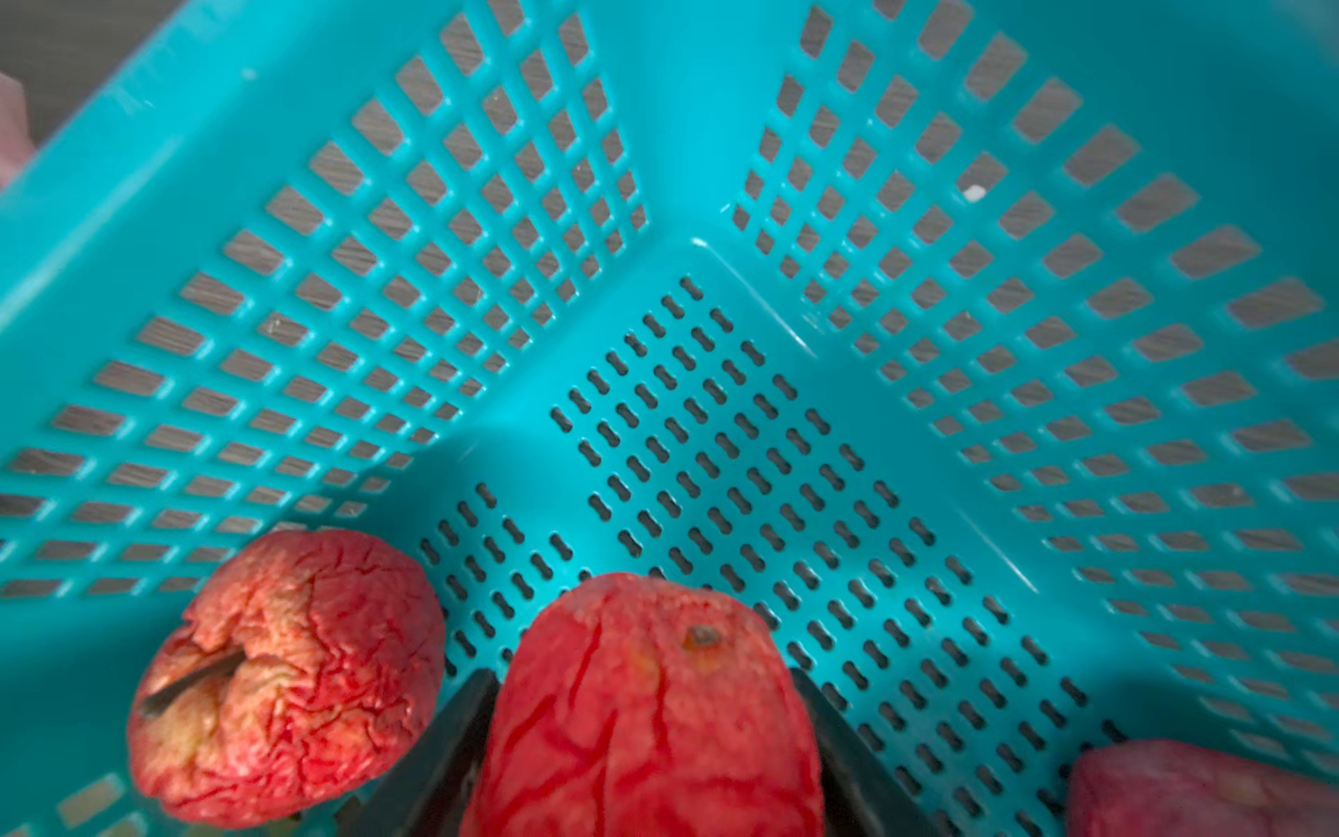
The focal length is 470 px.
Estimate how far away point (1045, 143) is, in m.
0.078
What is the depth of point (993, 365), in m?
0.125
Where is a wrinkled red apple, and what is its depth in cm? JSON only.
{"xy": [644, 726], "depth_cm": 6.6}
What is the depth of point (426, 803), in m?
0.063
